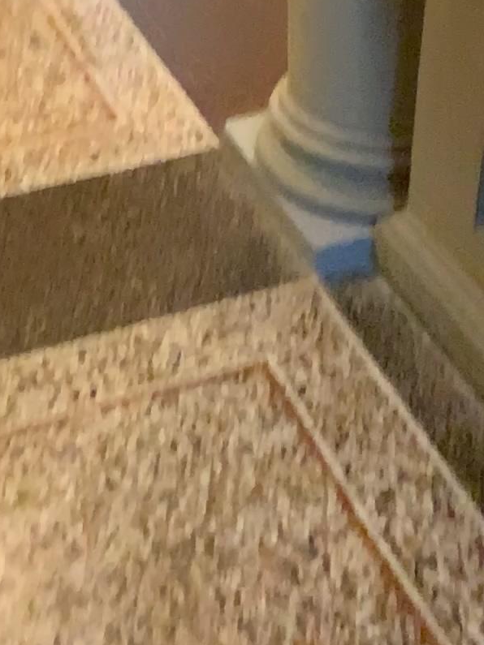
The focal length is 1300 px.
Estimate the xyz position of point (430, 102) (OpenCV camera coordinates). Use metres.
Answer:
(0.32, -0.38, 2.21)

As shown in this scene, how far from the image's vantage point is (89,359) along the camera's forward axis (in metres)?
2.43

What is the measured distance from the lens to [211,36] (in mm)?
3409

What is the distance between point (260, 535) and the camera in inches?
82.8

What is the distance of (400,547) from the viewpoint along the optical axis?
2.08 meters

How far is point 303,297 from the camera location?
255cm

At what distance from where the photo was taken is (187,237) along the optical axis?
2.71m

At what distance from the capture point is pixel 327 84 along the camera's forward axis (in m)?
2.51

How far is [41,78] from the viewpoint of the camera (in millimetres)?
3240

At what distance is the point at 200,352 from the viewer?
2.43m
